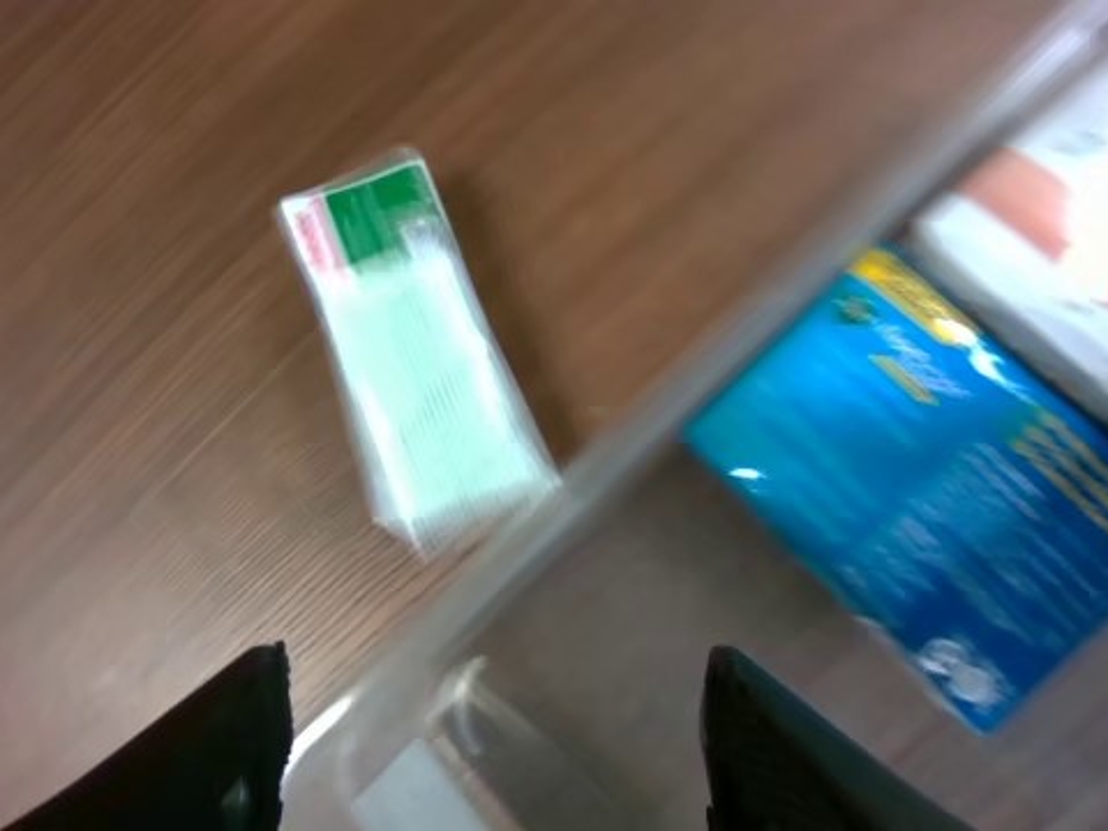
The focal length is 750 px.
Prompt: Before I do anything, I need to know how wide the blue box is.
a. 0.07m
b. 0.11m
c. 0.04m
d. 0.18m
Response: b. 0.11m

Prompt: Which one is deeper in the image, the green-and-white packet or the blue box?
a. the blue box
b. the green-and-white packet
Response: b. the green-and-white packet

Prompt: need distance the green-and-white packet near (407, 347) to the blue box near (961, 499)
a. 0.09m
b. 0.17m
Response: b. 0.17m

